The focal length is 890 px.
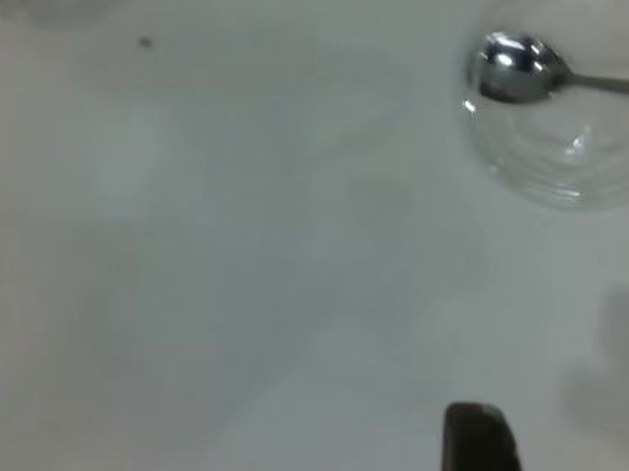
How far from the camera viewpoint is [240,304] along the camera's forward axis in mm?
371

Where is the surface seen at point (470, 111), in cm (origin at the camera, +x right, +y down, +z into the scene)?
(6.0, -4.8, 34.2)

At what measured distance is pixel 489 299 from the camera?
0.338m

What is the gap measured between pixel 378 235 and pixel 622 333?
9.7 centimetres

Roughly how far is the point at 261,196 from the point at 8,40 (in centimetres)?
14.6

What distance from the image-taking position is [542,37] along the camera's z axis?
33.6 centimetres

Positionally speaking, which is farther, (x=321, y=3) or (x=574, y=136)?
(x=321, y=3)

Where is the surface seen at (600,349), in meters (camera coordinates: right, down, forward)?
(0.104, 0.041, 0.325)

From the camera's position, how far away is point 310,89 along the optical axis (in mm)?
363

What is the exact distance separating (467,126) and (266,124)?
8.3 centimetres

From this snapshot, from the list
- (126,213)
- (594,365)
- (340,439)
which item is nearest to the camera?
(594,365)

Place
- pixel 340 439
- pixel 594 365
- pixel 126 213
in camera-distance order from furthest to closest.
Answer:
pixel 126 213, pixel 340 439, pixel 594 365

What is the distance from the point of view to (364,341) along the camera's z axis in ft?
1.160

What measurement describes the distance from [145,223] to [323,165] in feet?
0.277

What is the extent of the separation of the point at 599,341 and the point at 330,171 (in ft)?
0.399

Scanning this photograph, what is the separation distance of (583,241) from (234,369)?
0.489ft

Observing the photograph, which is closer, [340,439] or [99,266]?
[340,439]

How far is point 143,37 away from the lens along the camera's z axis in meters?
0.388

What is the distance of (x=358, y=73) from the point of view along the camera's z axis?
357 millimetres

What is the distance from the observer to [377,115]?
354 millimetres

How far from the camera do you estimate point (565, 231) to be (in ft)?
1.084

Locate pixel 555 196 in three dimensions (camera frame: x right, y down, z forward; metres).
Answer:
(0.090, -0.015, 0.332)
